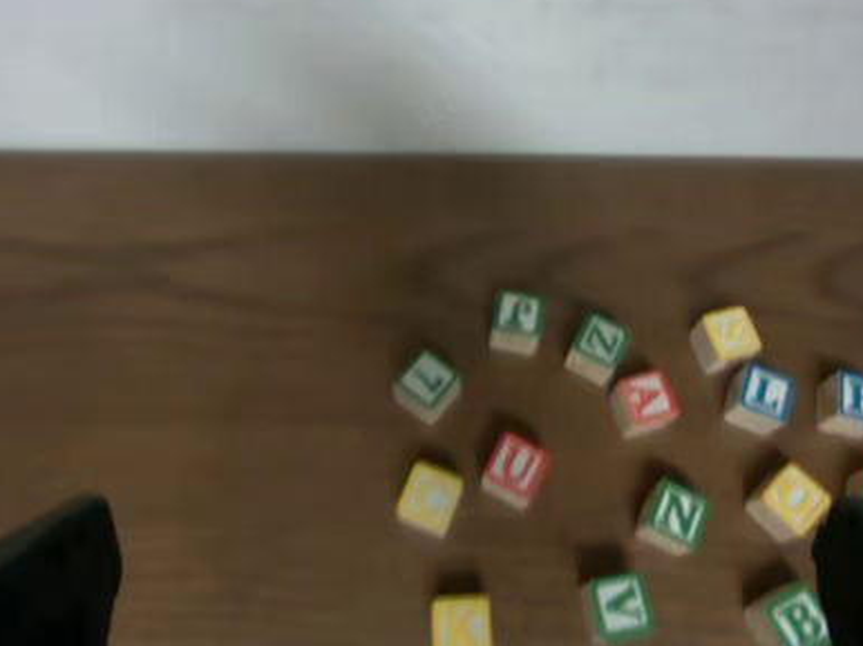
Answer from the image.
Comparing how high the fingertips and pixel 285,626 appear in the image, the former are higher.
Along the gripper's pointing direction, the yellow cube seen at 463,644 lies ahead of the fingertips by 183 mm.
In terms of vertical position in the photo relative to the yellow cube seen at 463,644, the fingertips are further up.
